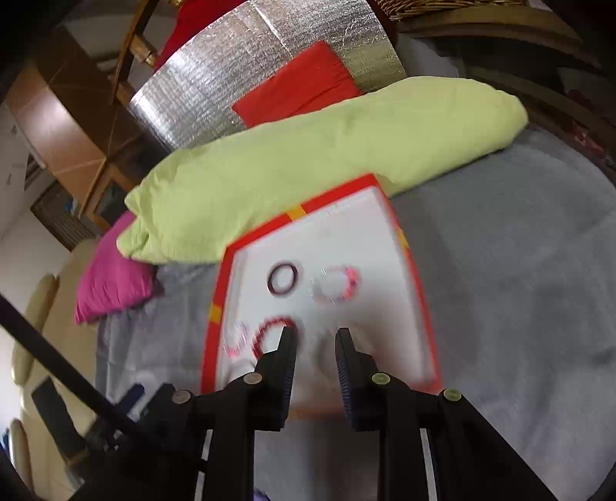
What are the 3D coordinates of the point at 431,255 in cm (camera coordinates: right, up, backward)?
(12.4, 1.6, -22.4)

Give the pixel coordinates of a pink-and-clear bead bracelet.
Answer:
(335,287)

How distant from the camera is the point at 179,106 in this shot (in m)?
0.656

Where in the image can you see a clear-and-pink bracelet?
(236, 341)

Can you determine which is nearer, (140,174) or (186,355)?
(186,355)

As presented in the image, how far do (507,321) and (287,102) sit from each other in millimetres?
806

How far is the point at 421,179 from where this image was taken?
0.908 feet

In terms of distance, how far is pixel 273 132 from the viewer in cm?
33.8

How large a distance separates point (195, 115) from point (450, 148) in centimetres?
91.1

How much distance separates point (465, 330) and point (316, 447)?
16.6cm

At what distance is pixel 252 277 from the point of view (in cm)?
34.3

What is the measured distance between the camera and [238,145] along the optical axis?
1.148 feet

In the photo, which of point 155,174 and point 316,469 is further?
point 155,174

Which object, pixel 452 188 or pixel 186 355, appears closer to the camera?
pixel 452 188

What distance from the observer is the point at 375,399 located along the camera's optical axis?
0.075 metres

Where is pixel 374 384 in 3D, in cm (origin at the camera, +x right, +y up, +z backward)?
(2.3, -4.1, -7.8)

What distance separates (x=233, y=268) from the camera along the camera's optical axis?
37.8 centimetres

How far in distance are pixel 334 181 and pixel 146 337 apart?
0.557m

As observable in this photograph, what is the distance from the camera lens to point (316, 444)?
0.172 m

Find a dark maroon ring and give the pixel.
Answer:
[283, 278]

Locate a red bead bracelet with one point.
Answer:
(269, 331)
